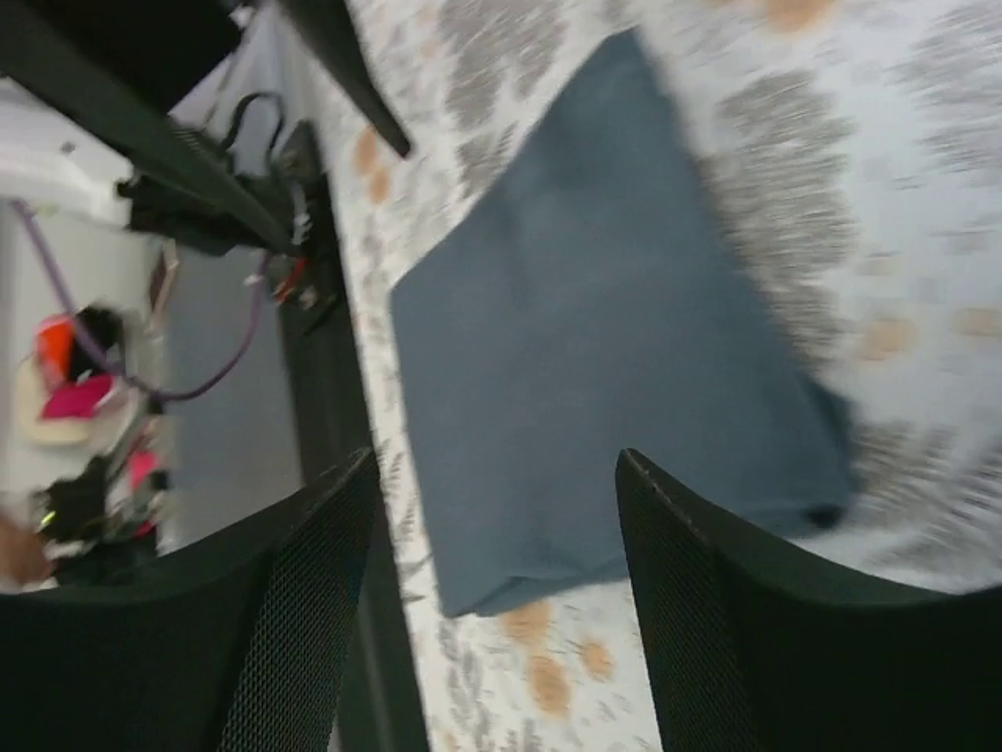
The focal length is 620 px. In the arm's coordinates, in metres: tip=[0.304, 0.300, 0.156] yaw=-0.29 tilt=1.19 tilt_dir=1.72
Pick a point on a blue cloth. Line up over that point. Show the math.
Blue cloth: at (586, 321)
Where the gripper would land: (719, 462)
Offset right in the image ≈ -0.061 m
Offset up in the image ≈ 0.062 m
Image right, in the arm's axes = (cos(yaw), sin(yaw)) = (cos(-0.29), sin(-0.29)) = (0.958, -0.286)
Image up, in the arm's axes = (-sin(yaw), cos(yaw)) = (0.286, 0.958)
Move = offset right × image right + offset up × image up = -0.061 × (0.958, -0.286) + 0.062 × (0.286, 0.958) = (-0.041, 0.077) m
New position = tip + move = (0.304, 0.300) + (-0.041, 0.077) = (0.263, 0.377) m
Distance to move = √((-0.041)² + 0.077²) = 0.087 m
Lined up before moving (within 0.02 m)? 0.087 ≥ 0.02, so no
